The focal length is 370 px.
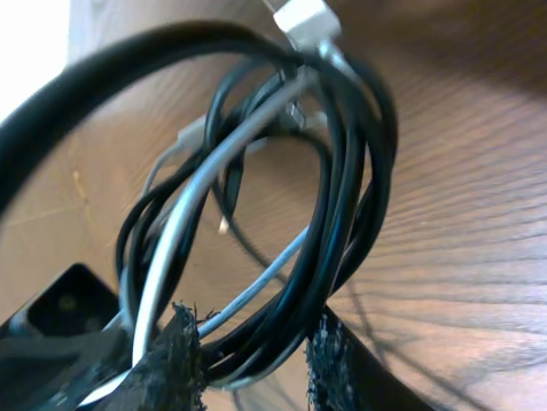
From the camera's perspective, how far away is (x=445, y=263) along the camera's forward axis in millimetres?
174

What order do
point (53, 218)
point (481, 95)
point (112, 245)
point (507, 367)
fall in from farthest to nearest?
point (53, 218) → point (112, 245) → point (507, 367) → point (481, 95)

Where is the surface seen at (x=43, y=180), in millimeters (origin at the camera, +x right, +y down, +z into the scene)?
(-545, -58, 837)

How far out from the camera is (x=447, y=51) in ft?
0.49

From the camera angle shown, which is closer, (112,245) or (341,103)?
(341,103)

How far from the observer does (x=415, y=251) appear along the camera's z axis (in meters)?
0.18

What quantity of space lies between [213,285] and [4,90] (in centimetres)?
64.2

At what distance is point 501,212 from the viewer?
150 millimetres

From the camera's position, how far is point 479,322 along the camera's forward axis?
16.9cm

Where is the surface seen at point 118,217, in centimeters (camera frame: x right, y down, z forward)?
(-27.8, 2.2, 64.7)

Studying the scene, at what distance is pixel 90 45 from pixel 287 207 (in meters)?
0.44

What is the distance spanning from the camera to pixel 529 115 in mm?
134

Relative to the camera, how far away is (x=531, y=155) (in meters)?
0.14

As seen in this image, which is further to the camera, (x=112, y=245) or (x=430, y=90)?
(x=112, y=245)

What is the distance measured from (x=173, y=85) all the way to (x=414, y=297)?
269mm

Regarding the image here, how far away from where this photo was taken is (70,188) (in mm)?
864

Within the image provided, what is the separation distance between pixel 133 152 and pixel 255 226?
0.27m

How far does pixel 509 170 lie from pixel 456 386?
0.11 m

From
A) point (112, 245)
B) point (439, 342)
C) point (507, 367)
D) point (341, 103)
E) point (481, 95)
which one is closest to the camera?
point (341, 103)

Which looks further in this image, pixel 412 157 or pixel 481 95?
pixel 412 157

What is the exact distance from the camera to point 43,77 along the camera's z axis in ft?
2.30

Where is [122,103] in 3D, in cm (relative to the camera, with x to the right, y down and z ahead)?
(-19.7, -13.2, 46.9)

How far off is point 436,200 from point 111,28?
42.2 cm
